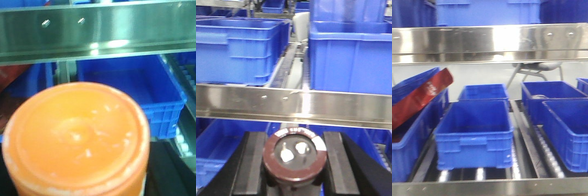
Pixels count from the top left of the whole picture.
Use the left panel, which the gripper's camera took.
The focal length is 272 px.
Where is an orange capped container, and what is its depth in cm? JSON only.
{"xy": [75, 139], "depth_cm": 8.7}
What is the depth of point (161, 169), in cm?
9.0
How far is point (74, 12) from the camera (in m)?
0.40
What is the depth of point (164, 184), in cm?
8.2
